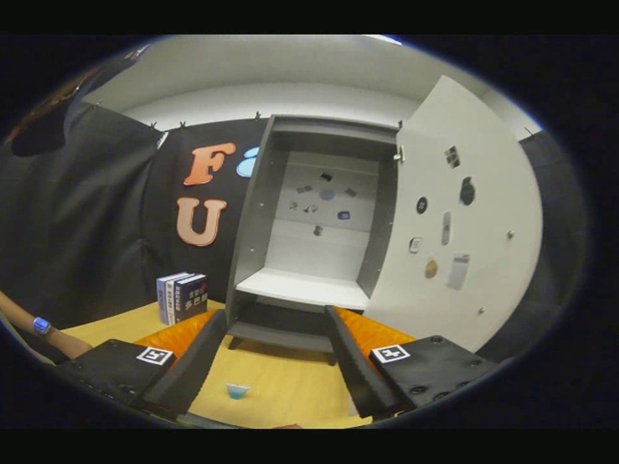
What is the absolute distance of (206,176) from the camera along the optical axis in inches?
41.10

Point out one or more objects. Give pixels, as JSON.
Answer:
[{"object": "blue wristwatch", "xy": [41, 325]}, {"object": "grey cabinet", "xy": [252, 212]}, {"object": "wooden table", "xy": [284, 380]}, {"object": "white shelf", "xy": [304, 288]}]

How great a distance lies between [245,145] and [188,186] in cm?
42.7

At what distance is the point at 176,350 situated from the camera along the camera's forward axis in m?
0.074

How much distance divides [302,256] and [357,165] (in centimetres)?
52.6

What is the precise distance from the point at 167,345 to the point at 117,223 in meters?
1.332

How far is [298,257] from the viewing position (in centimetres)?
90.1

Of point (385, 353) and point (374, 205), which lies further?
point (374, 205)

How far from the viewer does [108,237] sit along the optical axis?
0.807 metres

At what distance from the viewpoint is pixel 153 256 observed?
3.299 feet

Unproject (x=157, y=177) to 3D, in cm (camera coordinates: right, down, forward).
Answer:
(-93.1, -41.1, 102.7)

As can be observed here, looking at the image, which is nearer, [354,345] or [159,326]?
[354,345]

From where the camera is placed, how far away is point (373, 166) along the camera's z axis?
2.927 feet

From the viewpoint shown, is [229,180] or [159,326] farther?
[229,180]

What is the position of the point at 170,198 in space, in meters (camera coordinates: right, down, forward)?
(-0.797, -0.239, 1.024)

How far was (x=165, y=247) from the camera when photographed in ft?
3.307

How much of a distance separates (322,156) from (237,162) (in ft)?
1.559

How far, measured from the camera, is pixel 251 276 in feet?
2.372
